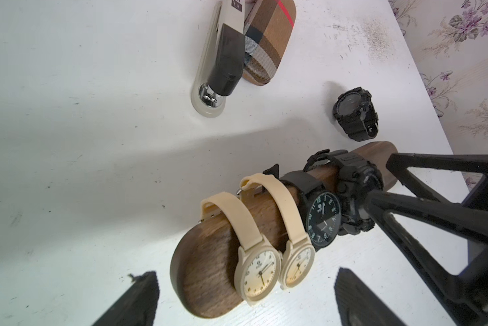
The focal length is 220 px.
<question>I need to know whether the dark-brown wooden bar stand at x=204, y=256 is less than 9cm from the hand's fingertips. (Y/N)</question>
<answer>Y</answer>
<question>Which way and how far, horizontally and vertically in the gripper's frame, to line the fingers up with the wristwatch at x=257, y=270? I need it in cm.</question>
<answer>It's 0.5cm right and 2.8cm down in the gripper's frame.</answer>
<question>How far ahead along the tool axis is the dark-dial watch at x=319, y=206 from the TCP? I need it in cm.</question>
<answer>6.8cm ahead.</answer>
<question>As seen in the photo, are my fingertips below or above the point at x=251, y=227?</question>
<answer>The fingertips appear below the point at x=251, y=227 in the photo.</answer>
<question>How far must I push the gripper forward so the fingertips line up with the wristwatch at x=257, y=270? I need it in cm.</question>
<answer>Around 2.6cm to go.</answer>
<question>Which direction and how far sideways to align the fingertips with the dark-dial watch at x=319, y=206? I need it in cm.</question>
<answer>Just about 5.2cm right.</answer>
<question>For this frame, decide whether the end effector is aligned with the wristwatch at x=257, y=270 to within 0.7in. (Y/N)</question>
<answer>N</answer>
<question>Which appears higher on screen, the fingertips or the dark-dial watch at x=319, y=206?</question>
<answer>In the frame, the dark-dial watch at x=319, y=206 appears higher than the fingertips.</answer>
